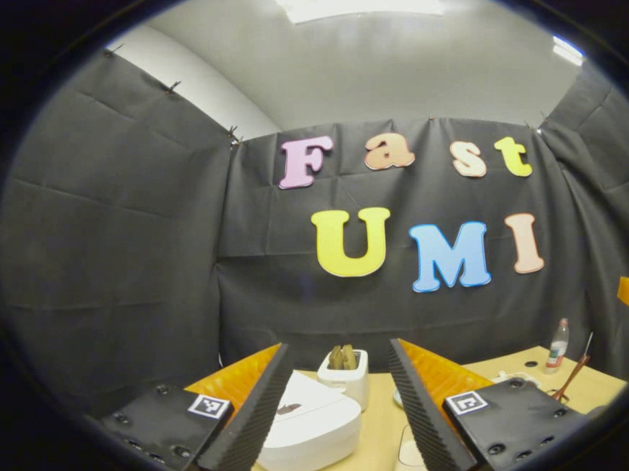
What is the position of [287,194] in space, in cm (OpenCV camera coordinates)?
(-14.6, -24.3, 119.0)

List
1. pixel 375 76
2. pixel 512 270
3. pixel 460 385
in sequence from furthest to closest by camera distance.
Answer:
pixel 375 76 > pixel 512 270 > pixel 460 385

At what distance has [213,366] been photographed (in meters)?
0.95

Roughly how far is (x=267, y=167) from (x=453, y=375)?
137.6 cm

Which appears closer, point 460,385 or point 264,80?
point 460,385

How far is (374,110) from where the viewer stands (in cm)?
246.5

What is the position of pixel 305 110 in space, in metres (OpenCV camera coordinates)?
(-0.160, -1.964, 2.758)

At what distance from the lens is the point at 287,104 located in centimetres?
267.2

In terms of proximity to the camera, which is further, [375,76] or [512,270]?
[375,76]

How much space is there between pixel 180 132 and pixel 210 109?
4.344 feet

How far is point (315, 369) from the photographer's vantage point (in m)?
0.89

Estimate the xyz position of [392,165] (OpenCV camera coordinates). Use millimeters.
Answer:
(377, -395, 1033)

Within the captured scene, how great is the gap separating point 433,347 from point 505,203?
2.755 feet

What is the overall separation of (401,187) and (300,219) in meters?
0.51

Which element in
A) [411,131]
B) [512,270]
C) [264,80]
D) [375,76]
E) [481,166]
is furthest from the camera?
[264,80]

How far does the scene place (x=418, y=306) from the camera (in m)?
0.85

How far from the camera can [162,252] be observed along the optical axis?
856 millimetres

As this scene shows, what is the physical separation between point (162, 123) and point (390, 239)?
1.29m

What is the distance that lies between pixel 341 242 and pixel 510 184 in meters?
0.94

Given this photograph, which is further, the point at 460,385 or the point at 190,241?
the point at 190,241

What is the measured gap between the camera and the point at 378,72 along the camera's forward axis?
5.982 feet

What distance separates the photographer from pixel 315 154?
1213 millimetres

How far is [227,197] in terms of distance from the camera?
1.33m
